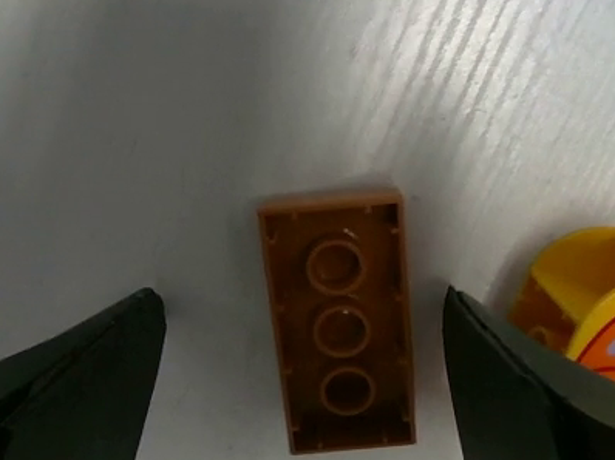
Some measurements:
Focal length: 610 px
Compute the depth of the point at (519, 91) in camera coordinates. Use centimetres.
about 13.4 centimetres
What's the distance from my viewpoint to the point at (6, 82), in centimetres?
about 13.6 centimetres
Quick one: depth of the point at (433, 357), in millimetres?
about 154 millimetres
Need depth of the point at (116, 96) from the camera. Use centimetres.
about 13.6 centimetres
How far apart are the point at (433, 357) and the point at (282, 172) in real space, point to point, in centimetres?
about 6.1 centimetres
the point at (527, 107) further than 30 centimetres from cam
no
